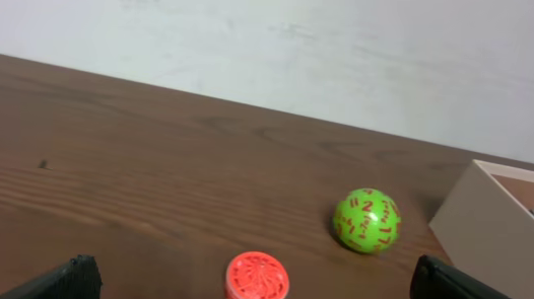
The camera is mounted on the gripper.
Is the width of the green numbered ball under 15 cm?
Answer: yep
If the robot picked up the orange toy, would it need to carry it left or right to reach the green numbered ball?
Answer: right
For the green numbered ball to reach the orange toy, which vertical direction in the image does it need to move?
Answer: down
